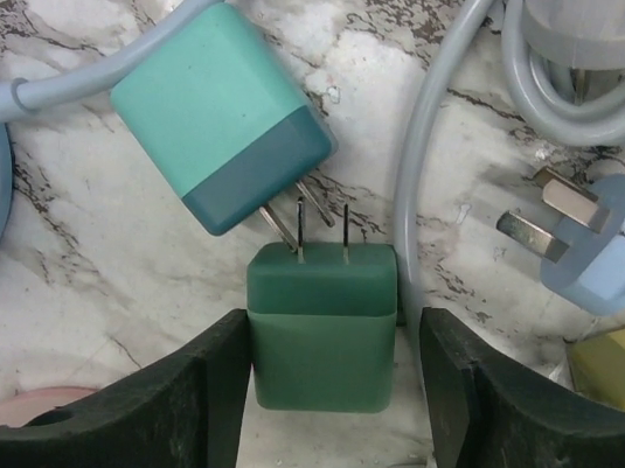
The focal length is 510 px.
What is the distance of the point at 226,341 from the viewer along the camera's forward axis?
0.116m

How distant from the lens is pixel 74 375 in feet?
0.595

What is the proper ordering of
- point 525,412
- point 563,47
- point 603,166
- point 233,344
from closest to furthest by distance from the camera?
point 525,412 < point 563,47 < point 233,344 < point 603,166

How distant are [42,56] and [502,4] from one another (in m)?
0.132

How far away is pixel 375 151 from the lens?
0.151 meters

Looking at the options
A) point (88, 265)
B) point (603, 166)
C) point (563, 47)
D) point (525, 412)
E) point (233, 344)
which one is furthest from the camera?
point (88, 265)

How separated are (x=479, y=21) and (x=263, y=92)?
59 millimetres

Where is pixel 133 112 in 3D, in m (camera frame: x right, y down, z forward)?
(-0.044, -0.030, 0.131)

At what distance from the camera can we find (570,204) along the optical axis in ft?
0.397

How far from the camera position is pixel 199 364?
0.100 m

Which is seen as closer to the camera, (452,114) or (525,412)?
(525,412)

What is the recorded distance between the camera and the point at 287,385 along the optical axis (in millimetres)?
143

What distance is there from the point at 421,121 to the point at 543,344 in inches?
3.26

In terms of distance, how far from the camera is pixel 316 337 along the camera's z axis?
13.8cm

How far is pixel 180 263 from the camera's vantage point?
0.167 m

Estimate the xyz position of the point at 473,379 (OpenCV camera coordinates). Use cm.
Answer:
(2.9, 2.6, 8.8)

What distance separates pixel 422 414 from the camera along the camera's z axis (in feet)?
0.552

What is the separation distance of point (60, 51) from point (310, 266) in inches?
3.84

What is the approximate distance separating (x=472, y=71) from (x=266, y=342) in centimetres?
9.5

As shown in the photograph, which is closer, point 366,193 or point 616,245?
point 616,245

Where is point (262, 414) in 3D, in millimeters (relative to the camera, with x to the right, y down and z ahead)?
(-17, 63, 176)

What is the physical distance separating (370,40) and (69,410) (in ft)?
0.384

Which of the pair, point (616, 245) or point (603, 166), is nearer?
point (616, 245)
